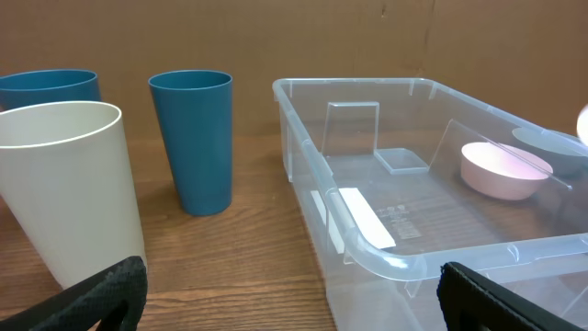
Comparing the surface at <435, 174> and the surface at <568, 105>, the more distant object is the surface at <568, 105>.
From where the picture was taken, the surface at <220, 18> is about 50.1 centimetres away.
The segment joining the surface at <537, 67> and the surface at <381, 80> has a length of 42.6 centimetres.
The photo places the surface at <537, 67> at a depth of 64.7 centimetres.
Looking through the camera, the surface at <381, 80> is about 48.7 centimetres away.
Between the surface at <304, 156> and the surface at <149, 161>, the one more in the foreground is the surface at <304, 156>.
